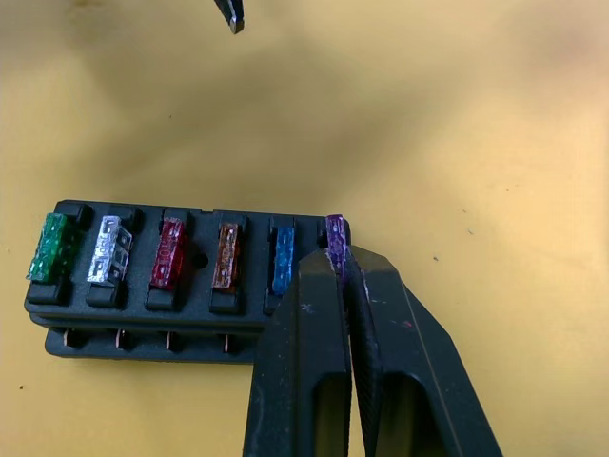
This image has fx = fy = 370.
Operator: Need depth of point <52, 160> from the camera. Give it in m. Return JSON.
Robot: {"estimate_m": 0.157}
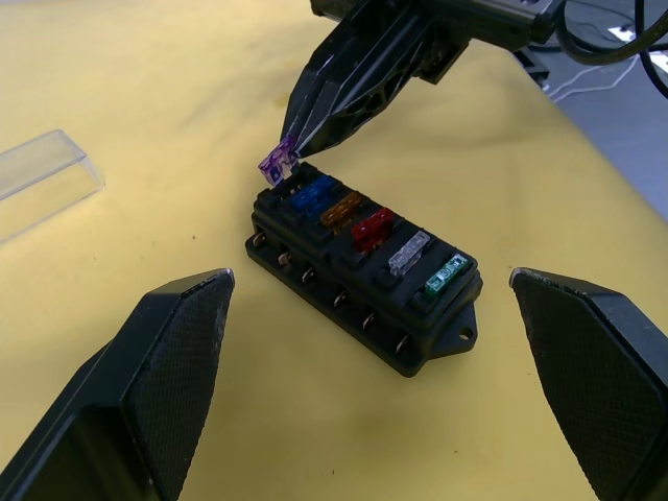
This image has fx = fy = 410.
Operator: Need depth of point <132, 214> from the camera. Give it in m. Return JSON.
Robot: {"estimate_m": 0.197}
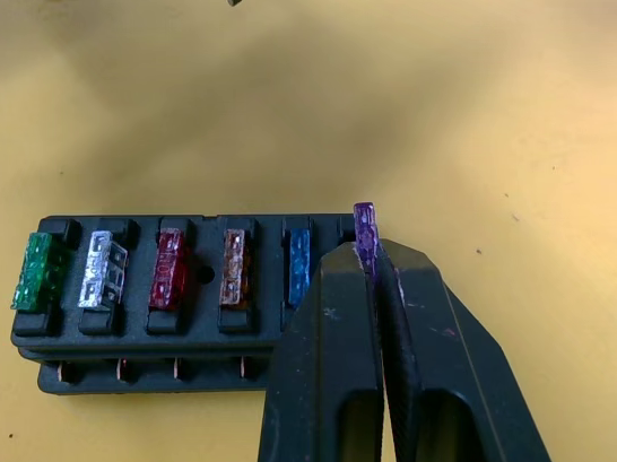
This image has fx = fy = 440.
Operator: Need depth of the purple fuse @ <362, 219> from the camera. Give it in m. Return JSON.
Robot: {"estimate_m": 0.105}
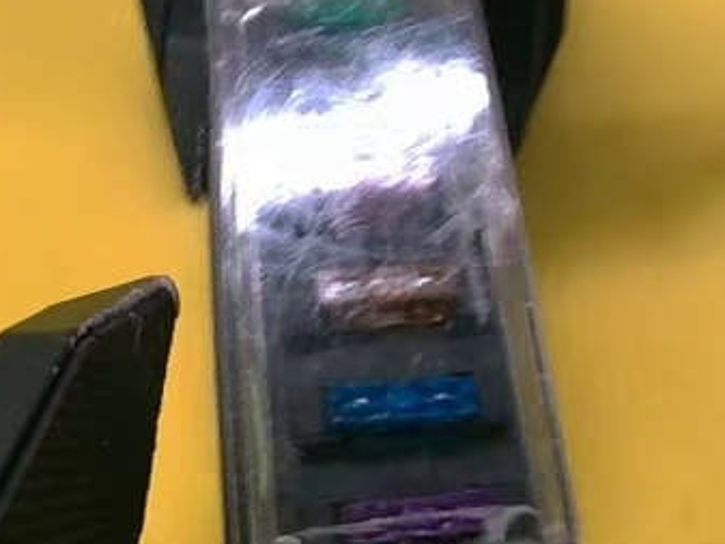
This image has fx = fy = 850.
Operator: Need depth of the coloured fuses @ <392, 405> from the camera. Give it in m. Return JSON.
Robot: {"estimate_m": 0.114}
